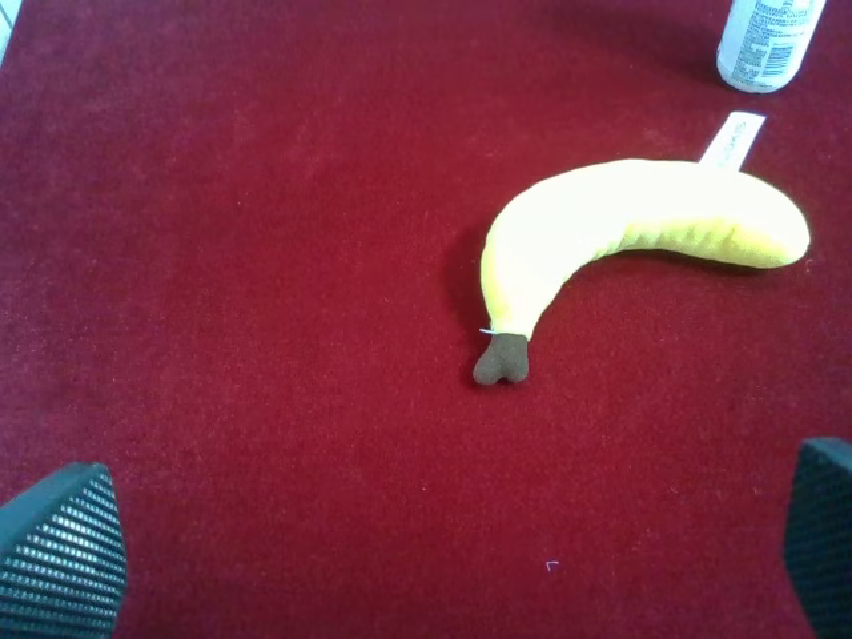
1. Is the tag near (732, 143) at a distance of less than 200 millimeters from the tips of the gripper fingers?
Nope
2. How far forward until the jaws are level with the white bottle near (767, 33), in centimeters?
38.7
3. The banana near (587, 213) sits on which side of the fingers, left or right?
right
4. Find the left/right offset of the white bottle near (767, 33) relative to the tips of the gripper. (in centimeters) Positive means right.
19.1
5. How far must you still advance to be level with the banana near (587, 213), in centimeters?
29.7
